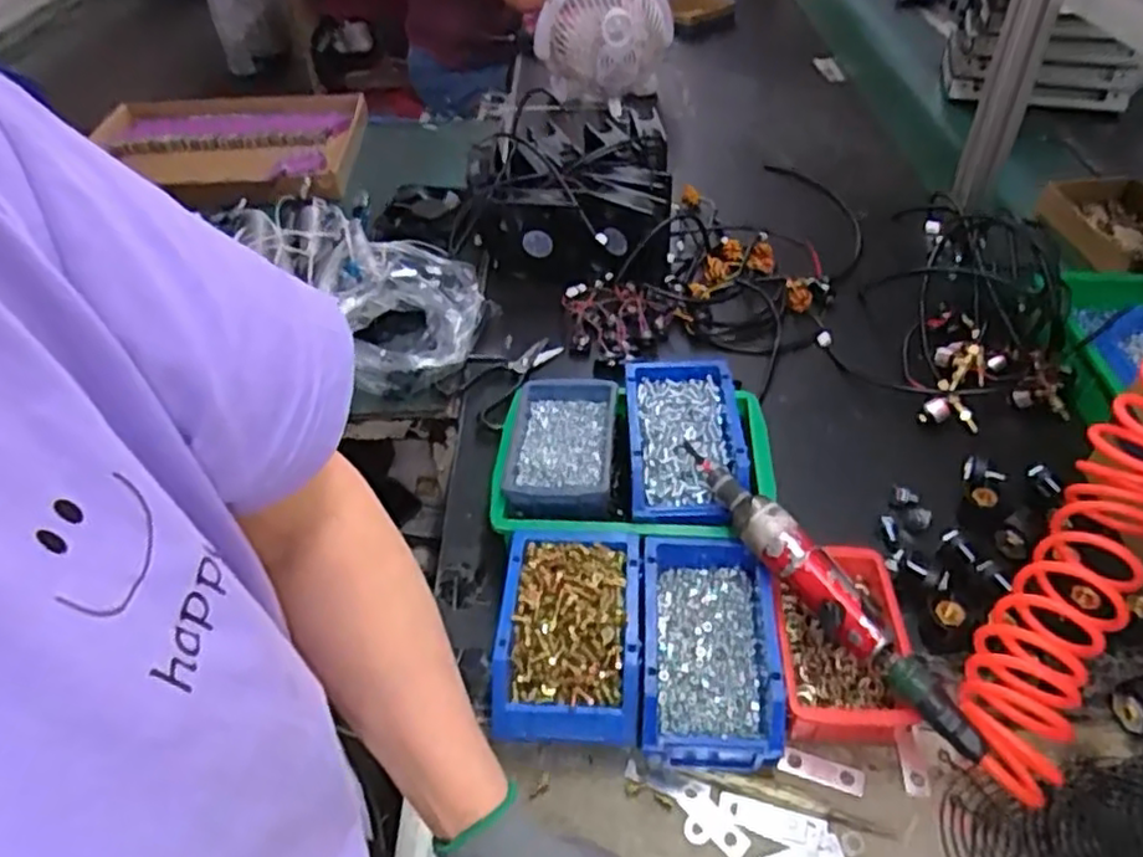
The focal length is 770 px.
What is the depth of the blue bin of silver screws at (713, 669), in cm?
60.1
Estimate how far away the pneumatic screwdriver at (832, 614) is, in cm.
59.4
